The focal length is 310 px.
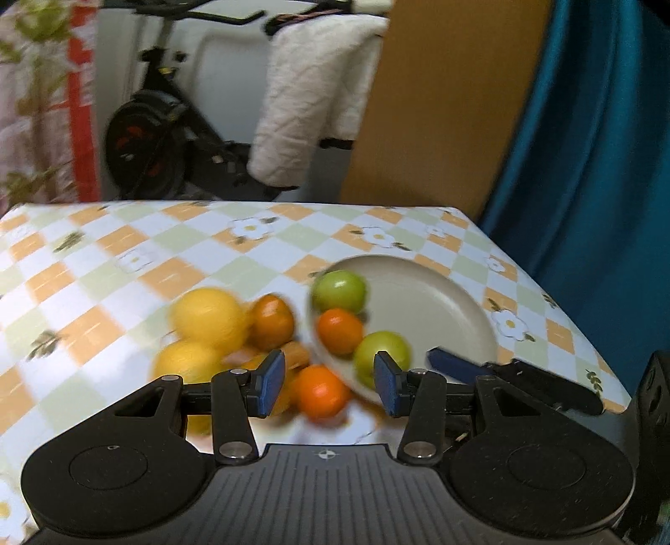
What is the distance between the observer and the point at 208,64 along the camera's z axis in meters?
1.015

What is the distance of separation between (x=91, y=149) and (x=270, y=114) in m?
0.626

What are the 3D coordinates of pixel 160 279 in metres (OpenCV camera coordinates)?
(-0.176, -0.004, 0.294)

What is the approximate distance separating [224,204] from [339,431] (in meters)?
0.359

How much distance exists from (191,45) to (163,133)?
487 mm

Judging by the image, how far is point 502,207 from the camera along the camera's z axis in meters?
0.587

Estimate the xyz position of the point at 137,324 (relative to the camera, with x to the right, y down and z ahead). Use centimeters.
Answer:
(-17.3, 3.6, 24.6)

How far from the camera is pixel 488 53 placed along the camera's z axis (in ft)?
1.385

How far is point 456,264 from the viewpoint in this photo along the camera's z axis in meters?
0.434

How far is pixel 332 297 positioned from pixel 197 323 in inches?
4.66

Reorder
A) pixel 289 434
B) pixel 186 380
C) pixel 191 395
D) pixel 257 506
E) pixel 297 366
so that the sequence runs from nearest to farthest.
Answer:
1. pixel 257 506
2. pixel 191 395
3. pixel 186 380
4. pixel 289 434
5. pixel 297 366

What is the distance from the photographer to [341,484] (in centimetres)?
5.1

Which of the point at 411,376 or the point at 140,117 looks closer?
the point at 411,376

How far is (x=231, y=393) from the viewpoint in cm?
8.8

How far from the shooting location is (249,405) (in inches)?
3.82

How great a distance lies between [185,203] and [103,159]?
107.8 centimetres

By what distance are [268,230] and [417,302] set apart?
0.693 feet

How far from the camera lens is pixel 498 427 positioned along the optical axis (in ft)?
0.204

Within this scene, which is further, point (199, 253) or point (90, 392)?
point (199, 253)

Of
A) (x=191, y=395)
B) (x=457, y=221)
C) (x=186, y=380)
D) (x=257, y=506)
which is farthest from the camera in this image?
(x=457, y=221)

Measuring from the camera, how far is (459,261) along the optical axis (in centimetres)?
44.1

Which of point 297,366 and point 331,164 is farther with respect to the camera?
point 331,164

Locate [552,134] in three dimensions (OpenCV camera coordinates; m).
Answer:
(0.448, -0.299, 0.455)
